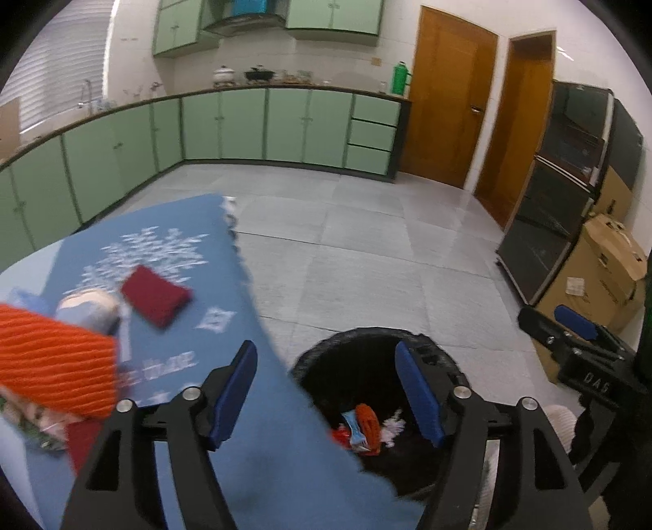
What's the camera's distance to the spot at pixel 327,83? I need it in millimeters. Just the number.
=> 1927
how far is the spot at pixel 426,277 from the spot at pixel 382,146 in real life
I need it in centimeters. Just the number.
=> 131.1
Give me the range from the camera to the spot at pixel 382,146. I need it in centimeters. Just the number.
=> 184.0
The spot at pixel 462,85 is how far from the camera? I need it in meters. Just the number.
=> 1.687
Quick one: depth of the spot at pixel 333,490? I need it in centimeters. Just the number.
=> 11.3
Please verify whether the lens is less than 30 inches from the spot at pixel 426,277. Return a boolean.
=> false
